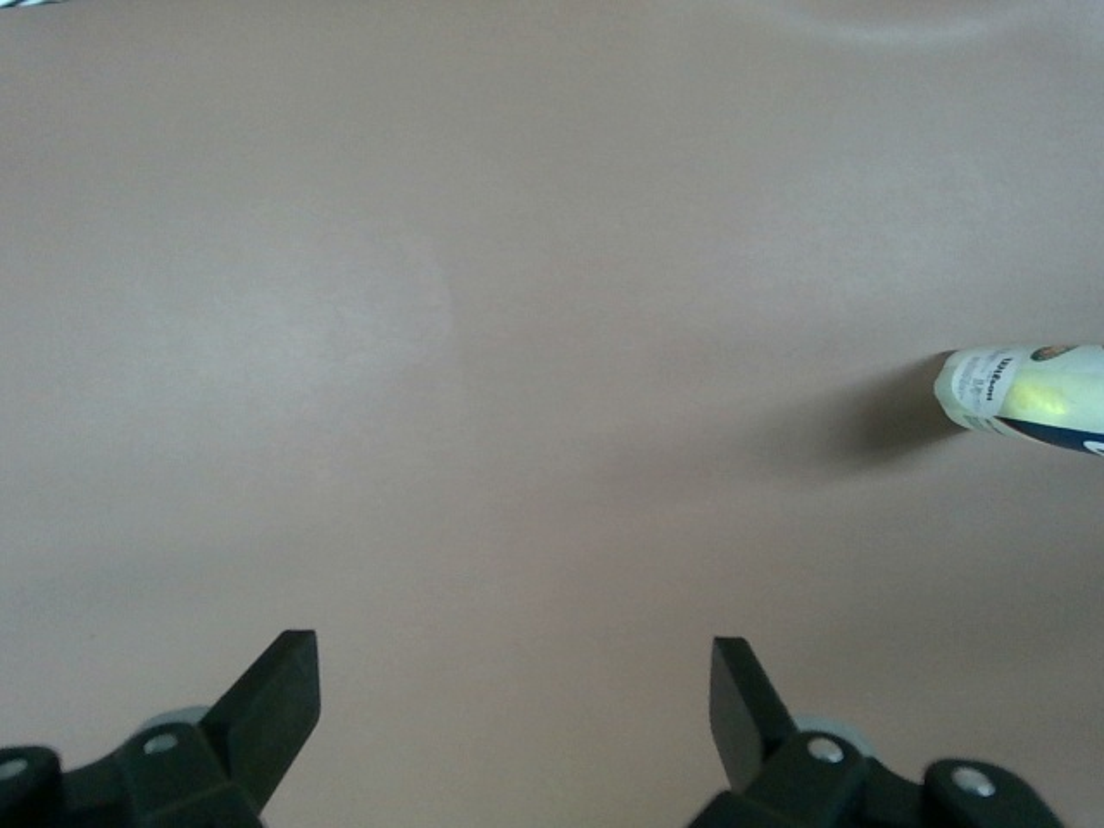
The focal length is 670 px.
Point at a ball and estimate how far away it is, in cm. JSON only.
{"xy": [1042, 397], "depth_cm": 45.6}
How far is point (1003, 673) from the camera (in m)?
0.63
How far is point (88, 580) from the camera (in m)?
0.61
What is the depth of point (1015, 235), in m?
0.58
